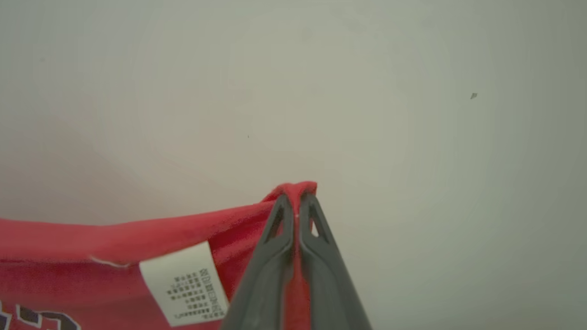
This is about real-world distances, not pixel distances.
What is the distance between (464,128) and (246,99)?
0.236 meters

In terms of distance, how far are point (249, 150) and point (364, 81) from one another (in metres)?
0.134

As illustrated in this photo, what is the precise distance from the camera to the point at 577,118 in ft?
0.948

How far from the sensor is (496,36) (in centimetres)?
26.8

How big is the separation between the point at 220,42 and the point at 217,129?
0.265ft

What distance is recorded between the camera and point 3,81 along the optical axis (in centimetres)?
28.5

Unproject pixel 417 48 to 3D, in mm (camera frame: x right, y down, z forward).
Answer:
(118, -110, 266)

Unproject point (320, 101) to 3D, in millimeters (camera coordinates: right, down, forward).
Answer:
(27, -62, 279)

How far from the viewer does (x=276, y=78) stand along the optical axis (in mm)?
275

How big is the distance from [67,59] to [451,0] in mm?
371

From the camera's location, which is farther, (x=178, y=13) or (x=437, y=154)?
(x=437, y=154)

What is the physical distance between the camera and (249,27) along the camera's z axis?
26.8 cm

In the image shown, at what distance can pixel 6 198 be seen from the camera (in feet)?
1.031

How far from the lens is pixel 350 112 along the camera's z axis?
0.284 m

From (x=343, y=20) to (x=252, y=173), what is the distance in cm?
17.4

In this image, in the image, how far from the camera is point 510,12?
267 mm

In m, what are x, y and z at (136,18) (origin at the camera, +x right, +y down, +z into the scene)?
(-0.144, -0.134, 0.269)

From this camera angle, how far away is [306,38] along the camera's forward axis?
0.875ft

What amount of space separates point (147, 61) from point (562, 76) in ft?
1.385

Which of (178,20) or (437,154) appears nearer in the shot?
(178,20)
